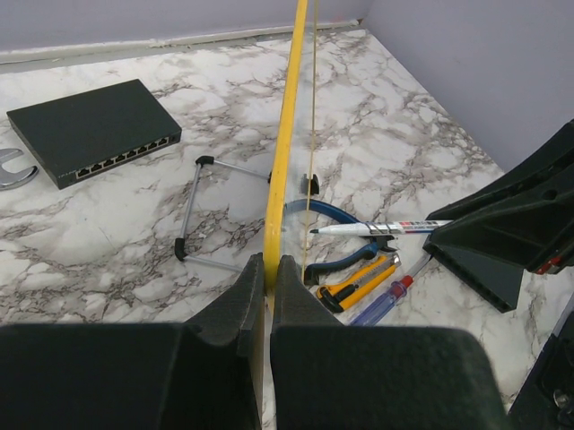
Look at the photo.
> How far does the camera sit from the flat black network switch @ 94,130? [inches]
16.2 in
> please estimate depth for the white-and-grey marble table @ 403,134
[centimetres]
67.4 cm
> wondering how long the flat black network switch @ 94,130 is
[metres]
0.161 m
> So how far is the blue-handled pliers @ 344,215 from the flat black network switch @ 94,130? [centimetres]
33.5 cm
